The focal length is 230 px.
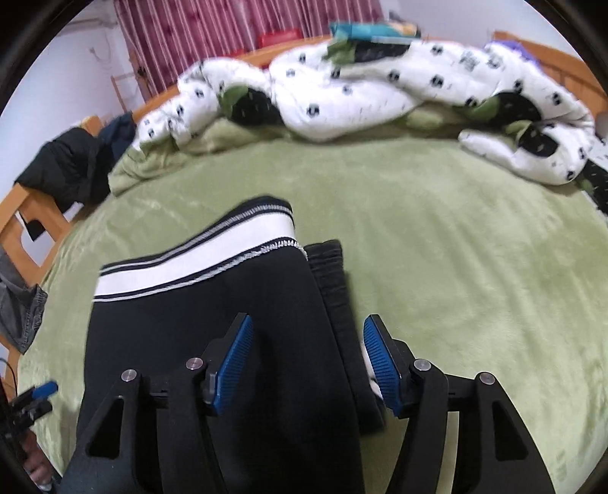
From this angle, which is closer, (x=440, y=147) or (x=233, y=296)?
(x=233, y=296)

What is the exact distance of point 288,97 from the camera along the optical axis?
43.0 centimetres

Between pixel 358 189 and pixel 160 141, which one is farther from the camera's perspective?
pixel 160 141

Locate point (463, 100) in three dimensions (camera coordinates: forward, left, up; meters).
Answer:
(0.301, -0.299, 0.307)

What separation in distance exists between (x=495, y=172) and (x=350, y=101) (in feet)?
1.009

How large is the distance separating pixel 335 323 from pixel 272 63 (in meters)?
0.694

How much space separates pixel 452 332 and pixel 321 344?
13.2 centimetres

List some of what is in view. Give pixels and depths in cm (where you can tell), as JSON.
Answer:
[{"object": "pants", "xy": [213, 326], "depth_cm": 12.8}, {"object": "dark ribbed cuff", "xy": [330, 274]}, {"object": "striped curtain", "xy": [227, 34]}, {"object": "crumpled white patterned duvet", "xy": [380, 87], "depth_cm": 36.5}]

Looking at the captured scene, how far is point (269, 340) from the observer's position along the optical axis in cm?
11.3

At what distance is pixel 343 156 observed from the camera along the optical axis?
40.1 cm

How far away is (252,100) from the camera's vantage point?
44.7 cm

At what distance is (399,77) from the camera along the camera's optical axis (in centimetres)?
33.2

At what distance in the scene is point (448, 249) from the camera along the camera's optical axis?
22.3 cm

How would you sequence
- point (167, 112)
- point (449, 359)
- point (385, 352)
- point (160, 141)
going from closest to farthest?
1. point (385, 352)
2. point (449, 359)
3. point (167, 112)
4. point (160, 141)

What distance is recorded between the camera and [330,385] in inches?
3.86

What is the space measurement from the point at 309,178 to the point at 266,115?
0.243 metres

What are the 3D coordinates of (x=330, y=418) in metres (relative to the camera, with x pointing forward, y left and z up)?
(0.088, -0.010, -0.072)

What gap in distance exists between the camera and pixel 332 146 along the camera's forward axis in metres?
0.439
